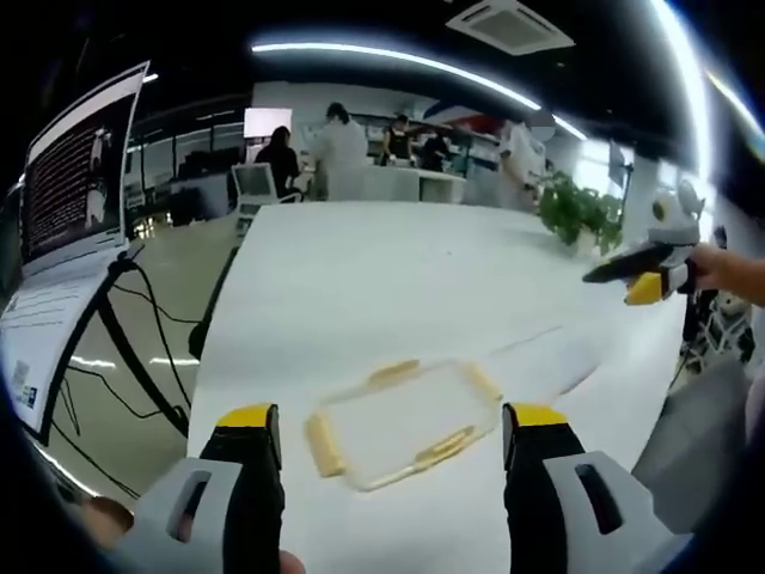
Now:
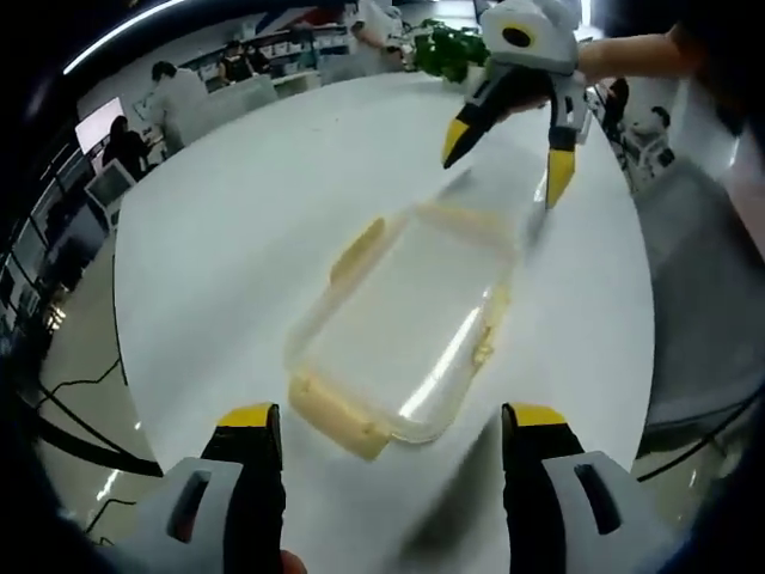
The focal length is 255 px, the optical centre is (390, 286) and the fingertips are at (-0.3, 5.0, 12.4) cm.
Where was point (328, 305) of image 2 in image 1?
[358, 390]
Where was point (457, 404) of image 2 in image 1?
[393, 480]
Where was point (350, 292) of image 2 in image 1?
[375, 391]
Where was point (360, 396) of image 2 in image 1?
[343, 444]
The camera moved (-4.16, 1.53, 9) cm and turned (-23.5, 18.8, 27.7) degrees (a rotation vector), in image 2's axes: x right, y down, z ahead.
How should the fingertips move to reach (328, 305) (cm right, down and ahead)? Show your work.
Match in image 1: (358, 390)
Lens distortion: too large to triangulate
Depth: about 17.2 cm
Right of the camera = (x - centre x) * depth / focal length = (328 - 390) * 17.2 / 255 = -4.2 cm
Down from the camera = (y - centre y) * depth / focal length = (305 - 286) * 17.2 / 255 = 1.3 cm
From the fingertips = (right, down, depth) - fingertips = (-4.2, 1.3, 17.2) - (-0.3, 5.0, 12.4) = (-3.9, -3.7, 4.8) cm
Would closing now pinch that exact spot? no
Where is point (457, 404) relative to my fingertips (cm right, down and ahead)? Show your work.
Match in image 1: (393, 480)
Lens distortion: too large to triangulate
Depth: about 12.9 cm
Right of the camera: about 3.8 cm
Down from the camera: about 6.7 cm
From the fingertips = (right, down, depth) - fingertips = (3.8, 6.7, 12.9) - (-0.3, 5.0, 12.4) = (4.1, 1.7, 0.5) cm
Would closing now pinch that exact spot? maybe
